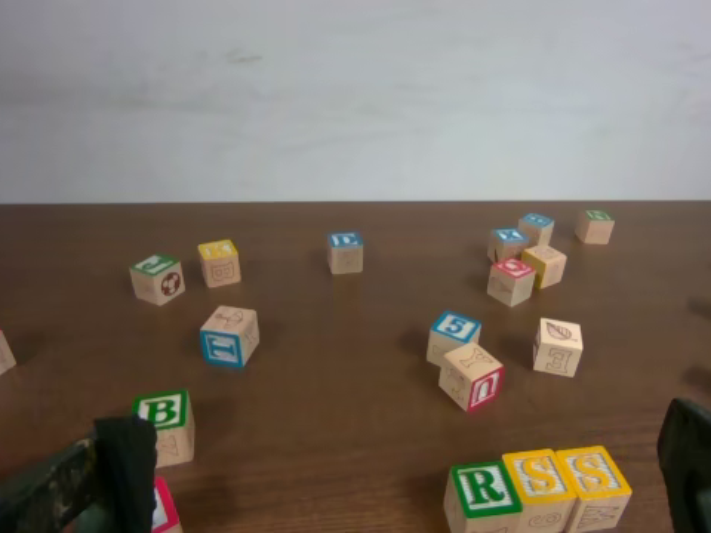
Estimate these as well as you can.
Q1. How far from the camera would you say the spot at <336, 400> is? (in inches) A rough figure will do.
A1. 13

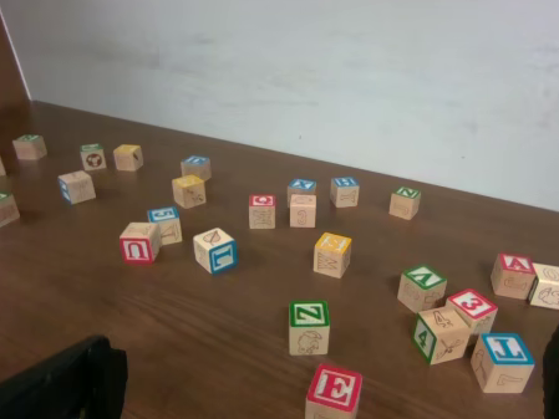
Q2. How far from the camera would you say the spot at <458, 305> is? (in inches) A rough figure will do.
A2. 13

